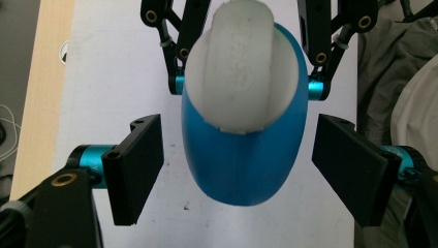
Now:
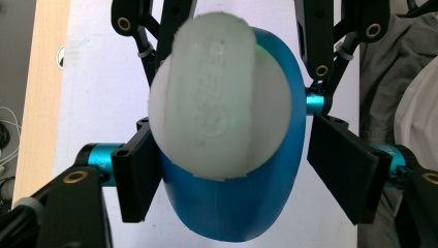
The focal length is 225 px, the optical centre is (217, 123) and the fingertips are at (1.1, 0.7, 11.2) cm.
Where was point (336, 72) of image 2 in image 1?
[333, 60]
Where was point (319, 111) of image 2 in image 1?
[319, 95]
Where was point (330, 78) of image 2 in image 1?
[328, 65]
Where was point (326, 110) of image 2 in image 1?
[325, 95]
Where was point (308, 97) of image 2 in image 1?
[309, 83]
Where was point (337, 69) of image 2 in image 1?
[334, 58]
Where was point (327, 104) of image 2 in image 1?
[326, 90]
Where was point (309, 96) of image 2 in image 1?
[310, 82]
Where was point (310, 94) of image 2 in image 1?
[311, 80]
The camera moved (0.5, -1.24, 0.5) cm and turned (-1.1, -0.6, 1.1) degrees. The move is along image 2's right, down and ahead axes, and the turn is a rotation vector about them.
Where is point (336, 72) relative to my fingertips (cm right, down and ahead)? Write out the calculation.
In image 1: (333, 60)
Lens distortion: small
Without the rotation = (333, 60) rotated by (1.1, 0.6, -1.1) degrees = (335, 53)
Parallax in y = 53 − 72 = -19 px
Pixels from centre = 53 − 123 = -70 px
Depth = (focal length × move down − pixels from centre × move ahead) ÷ parallax = (225 × (-1.24) − (-70) × 0.5) ÷ (-19) = (-279 − (-35)) ÷ (-19) = -244 ÷ (-19) = 12.8 cm
Right of the camera = (x − centre x) × depth ÷ focal length = (336 − 217) × 12.8 ÷ 225 = 6.8 cm
Down from the camera = (y − centre y) × depth ÷ focal length = (72 − 123) × 12.8 ÷ 225 = -2.9 cm
From the fingertips = (right, down, depth) − fingertips = (6.8, -2.9, 12.8) − (1.1, 0.7, 11.2) = (5.7, -3.6, 1.6) cm
Between the fingers? no
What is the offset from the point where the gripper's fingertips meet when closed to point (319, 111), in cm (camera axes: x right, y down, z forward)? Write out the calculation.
In image 1: (319, 95)
Lens distortion: small
Without the rotation = (319, 95) rotated by (1.1, 0.6, -1.1) degrees = (322, 88)
Parallax in y = 88 − 111 = -23 px
Pixels from centre = 88 − 123 = -35 px
Depth = (focal length × move down − pixels from centre × move ahead) ÷ parallax = (225 × (-1.24) − (-35) × 0.5) ÷ (-23) = (-279 − (-17.5)) ÷ (-23) = -261.5 ÷ (-23) = 11.4 cm
Right of the camera = (x − centre x) × depth ÷ focal length = (319 − 217) × 11.4 ÷ 225 = 5.2 cm
Down from the camera = (y − centre y) × depth ÷ focal length = (111 − 123) × 11.4 ÷ 225 = -0.6 cm
From the fingertips = (right, down, depth) − fingertips = (5.2, -0.6, 11.4) − (1.1, 0.7, 11.2) = (4.1, -1.3, 0.2) cm
Between the fingers? maybe
